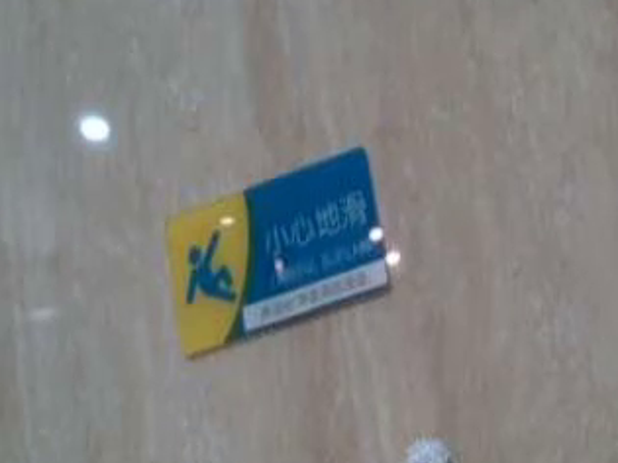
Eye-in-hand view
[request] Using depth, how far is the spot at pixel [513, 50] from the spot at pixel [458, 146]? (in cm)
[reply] ~5.1 centimetres.
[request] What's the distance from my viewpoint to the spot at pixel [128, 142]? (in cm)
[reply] ~39.4 centimetres.
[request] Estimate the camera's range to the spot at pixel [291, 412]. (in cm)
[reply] ~34.4 centimetres.
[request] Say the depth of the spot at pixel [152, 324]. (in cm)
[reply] ~37.3 centimetres.
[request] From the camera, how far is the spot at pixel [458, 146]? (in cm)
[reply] ~34.1 centimetres.
